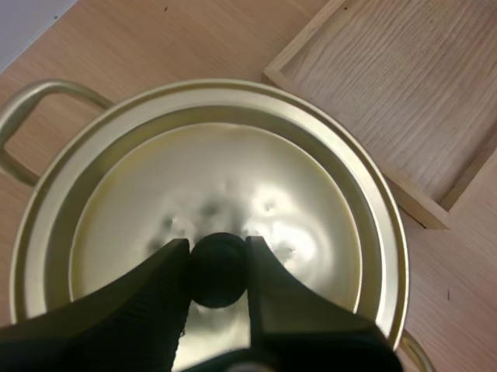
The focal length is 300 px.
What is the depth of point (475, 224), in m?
0.218
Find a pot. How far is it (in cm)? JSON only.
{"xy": [190, 159], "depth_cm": 14.2}
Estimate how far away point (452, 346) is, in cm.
20.6
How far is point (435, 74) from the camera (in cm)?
22.2
